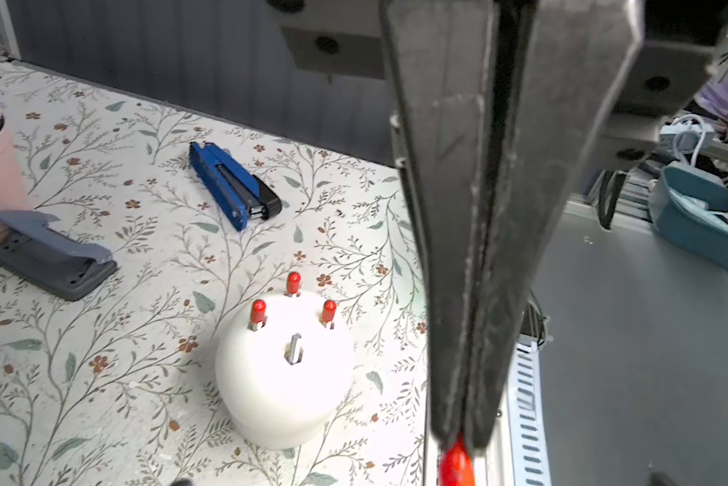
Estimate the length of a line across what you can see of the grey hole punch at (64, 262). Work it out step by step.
True size: about 11.6 cm
Endpoints: (9, 229), (100, 284)
Size in pixels = sqrt((100 - 9)^2 + (284 - 229)^2) = 106 px
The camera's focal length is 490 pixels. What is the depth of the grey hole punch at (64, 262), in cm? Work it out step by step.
Distance from the camera = focal length * true size / size in pixels = 490 * 11.6 / 106 = 53.6 cm
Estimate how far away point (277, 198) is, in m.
0.631
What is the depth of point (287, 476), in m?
0.426
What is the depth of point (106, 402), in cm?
43.0
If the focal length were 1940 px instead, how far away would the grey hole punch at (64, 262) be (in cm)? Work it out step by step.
Distance from the camera = focal length * true size / size in pixels = 1940 * 11.6 / 106 = 212.3 cm
